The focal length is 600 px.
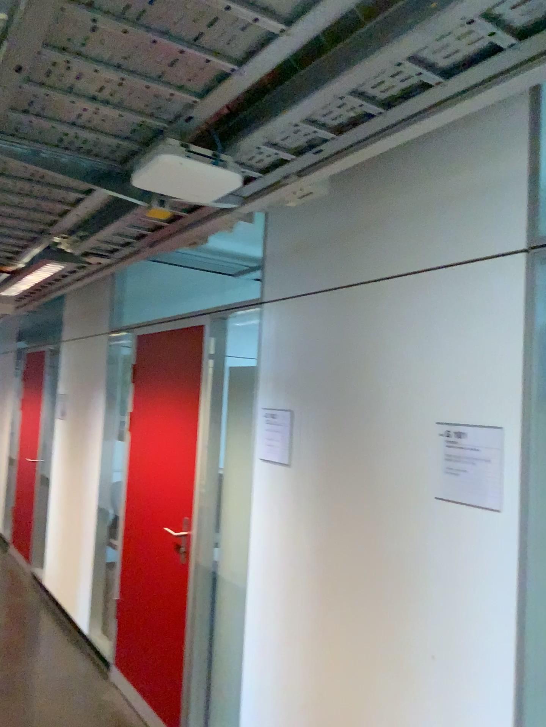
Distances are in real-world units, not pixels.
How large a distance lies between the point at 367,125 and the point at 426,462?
3.11 ft

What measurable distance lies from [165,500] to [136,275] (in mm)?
1591

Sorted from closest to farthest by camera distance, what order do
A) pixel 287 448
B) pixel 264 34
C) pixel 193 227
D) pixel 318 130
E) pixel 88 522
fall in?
pixel 264 34, pixel 318 130, pixel 193 227, pixel 287 448, pixel 88 522

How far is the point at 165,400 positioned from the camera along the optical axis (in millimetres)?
3311

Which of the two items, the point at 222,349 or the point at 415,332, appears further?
the point at 222,349

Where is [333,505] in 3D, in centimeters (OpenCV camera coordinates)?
(21, 51, 206)

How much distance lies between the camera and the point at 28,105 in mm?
1231

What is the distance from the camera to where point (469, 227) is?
5.46ft

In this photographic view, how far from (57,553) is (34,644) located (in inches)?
35.4

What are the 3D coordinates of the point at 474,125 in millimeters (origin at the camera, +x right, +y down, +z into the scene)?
(558, -635, 1662)

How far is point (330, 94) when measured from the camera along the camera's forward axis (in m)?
1.14

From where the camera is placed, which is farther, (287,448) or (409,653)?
(287,448)

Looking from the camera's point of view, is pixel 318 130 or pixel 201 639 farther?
pixel 201 639

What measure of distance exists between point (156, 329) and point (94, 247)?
0.99 metres

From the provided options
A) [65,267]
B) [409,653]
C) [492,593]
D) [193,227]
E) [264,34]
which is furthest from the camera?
[65,267]

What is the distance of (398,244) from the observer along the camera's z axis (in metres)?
1.90

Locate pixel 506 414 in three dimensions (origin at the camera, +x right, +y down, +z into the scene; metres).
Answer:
(0.59, 0.15, 1.52)

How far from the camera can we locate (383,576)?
183 centimetres

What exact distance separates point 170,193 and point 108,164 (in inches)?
6.7

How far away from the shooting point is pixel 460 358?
1655mm

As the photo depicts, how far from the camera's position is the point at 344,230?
2125 millimetres

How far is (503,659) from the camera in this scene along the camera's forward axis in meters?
1.47

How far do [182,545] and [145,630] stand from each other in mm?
694
